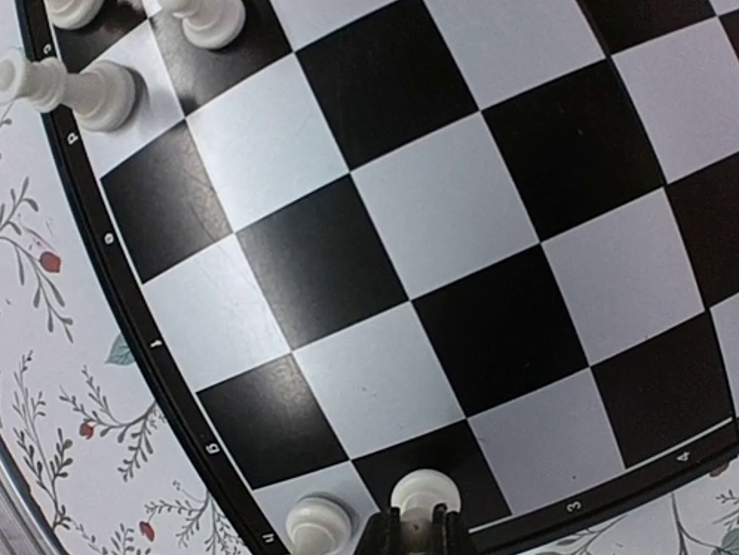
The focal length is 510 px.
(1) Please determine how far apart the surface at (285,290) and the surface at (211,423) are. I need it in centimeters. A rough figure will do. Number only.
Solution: 4
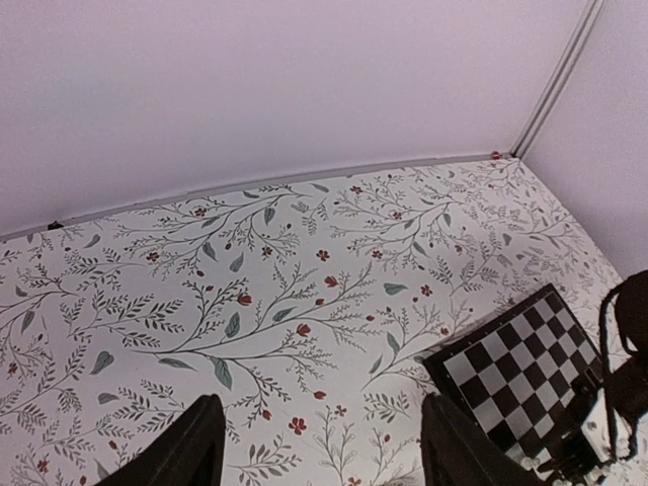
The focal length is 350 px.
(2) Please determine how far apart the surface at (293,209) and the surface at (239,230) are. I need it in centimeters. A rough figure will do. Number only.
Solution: 8
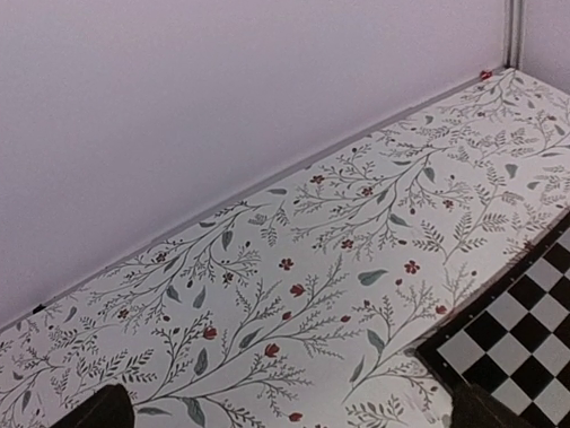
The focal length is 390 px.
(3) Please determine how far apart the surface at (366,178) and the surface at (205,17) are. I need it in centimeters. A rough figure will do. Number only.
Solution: 29
